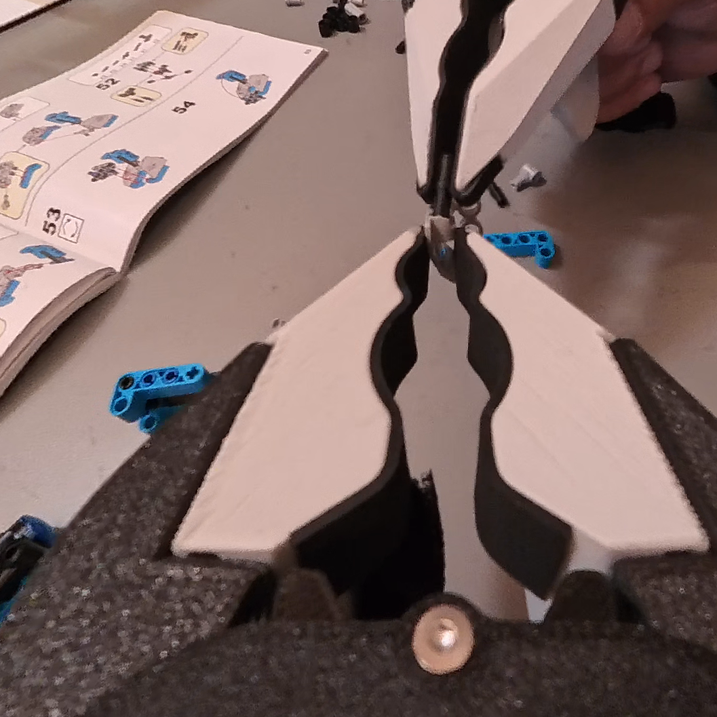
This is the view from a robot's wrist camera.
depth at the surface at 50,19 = 37.5 centimetres
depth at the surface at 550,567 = 7.1 centimetres
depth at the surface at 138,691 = 5.7 centimetres
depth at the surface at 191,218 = 27.2 centimetres
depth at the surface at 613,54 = 17.3 centimetres
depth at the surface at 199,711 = 5.4 centimetres
